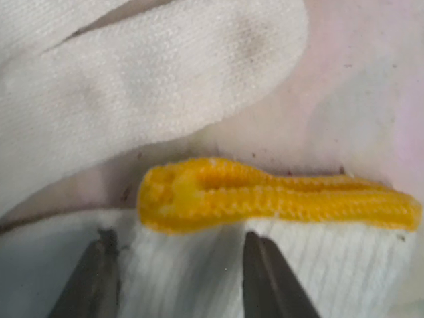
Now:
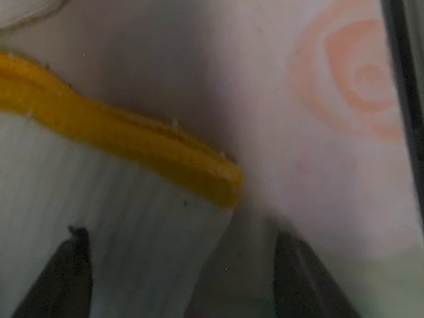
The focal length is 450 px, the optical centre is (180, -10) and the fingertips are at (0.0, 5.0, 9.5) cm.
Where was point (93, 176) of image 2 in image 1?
[331, 244]
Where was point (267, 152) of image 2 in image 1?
out of view
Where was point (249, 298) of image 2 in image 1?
[418, 301]
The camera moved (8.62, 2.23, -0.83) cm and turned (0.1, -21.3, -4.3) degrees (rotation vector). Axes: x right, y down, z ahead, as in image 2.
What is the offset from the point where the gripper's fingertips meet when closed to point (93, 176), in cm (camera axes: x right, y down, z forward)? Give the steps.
In image 1: (331, 244)
Lens distortion: small
With the camera's turn undone = (331, 244) rotated by (-0.1, 21.3, 4.3) degrees = (529, 322)
Parallax in x = 529 - 93 = 436 px
Pixels from centre = 529 - 180 = 349 px
Depth = (focal length · move right - pixels from centre · move ahead) / parallax = (450 · 8.62 - 349 · (-0.83)) / 436 = (3879 - (-289.67)) / 436 = 4168.67 / 436 = 9.6 cm
Right of the camera ≈ -1.8 cm
Down from the camera ≈ 3.7 cm
Offset = (right, down, depth) - fingertips = (-1.8, 3.7, 9.6) - (0.0, 5.0, 9.5) = (-1.8, -1.3, 0.1) cm
Is that point where the fingertips would close? maybe
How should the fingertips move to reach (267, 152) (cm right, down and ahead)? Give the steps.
In image 1: out of view, so can't triangulate
Depth by eye ≈ 9.7 cm
Right of the camera ≈ 1.9 cm
Down from the camera ≈ 3.3 cm
Offset = (right, down, depth) - fingertips = (1.9, 3.3, 9.7) - (0.0, 5.0, 9.5) = (1.9, -1.7, 0.2) cm
Is that point where the fingertips would close? maybe
